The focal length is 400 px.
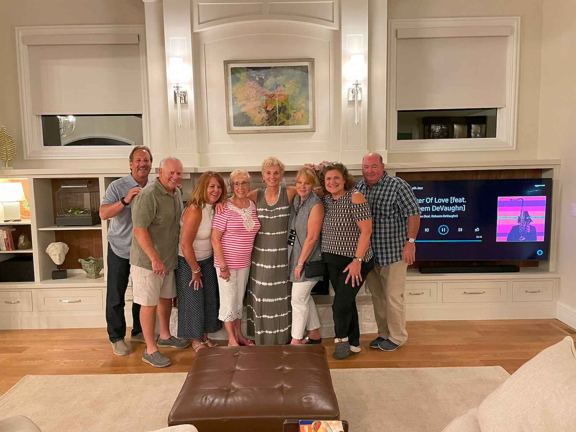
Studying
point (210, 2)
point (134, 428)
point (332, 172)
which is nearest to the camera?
point (134, 428)

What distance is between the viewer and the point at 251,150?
411 centimetres

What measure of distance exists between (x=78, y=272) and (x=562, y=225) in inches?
193

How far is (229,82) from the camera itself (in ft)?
13.2

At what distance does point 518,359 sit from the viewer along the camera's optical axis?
3.13m

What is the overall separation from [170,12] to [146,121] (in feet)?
3.54

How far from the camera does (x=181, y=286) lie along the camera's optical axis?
324cm

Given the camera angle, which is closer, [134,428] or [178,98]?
[134,428]

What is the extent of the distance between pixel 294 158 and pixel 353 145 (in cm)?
61

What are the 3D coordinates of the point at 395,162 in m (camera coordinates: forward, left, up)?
(4.25, -1.13, 0.57)

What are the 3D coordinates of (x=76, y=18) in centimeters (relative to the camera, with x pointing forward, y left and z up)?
(404, 211, 198)

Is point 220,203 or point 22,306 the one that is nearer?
point 220,203

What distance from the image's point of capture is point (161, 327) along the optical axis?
135 inches

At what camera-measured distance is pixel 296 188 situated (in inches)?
125

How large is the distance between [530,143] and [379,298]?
238 cm

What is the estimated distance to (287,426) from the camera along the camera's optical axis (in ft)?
5.53

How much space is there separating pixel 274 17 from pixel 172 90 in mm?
1192

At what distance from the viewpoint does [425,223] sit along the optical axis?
3979mm

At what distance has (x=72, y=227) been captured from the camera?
3918 millimetres

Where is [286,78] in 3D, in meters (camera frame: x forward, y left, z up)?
(4.03, 0.02, 1.38)

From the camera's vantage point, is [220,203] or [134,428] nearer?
[134,428]

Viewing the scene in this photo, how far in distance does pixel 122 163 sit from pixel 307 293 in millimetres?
2456

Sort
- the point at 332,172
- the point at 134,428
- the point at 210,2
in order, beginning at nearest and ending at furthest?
the point at 134,428, the point at 332,172, the point at 210,2
